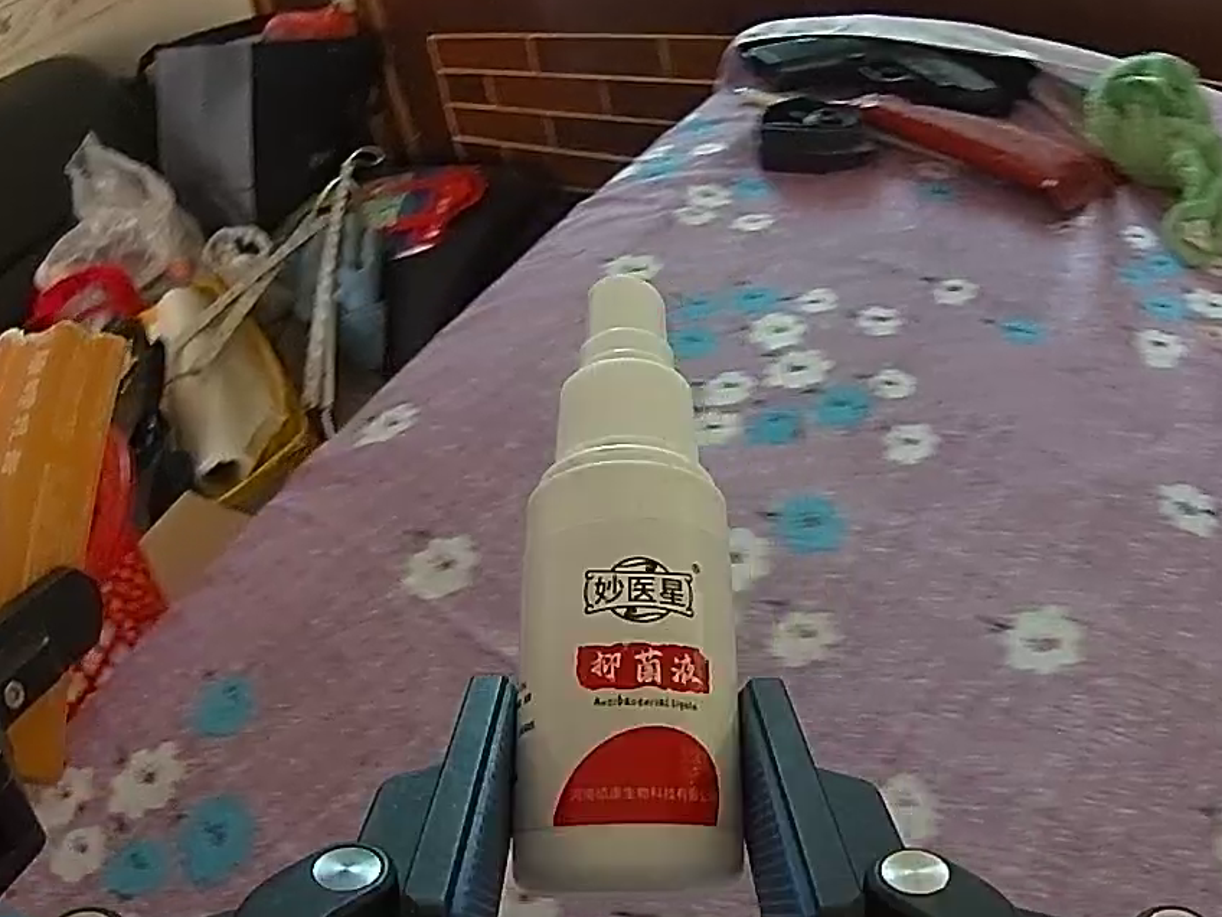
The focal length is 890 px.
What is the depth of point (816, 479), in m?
0.289
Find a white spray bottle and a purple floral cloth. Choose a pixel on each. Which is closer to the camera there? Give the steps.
White spray bottle: pixel (630, 630), depth ~ 11.0 cm
Purple floral cloth: pixel (1211, 630), depth ~ 21.5 cm
Comparison: 11.0 < 21.5
Closer: white spray bottle
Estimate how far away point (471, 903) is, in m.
0.080
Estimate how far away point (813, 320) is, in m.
0.359
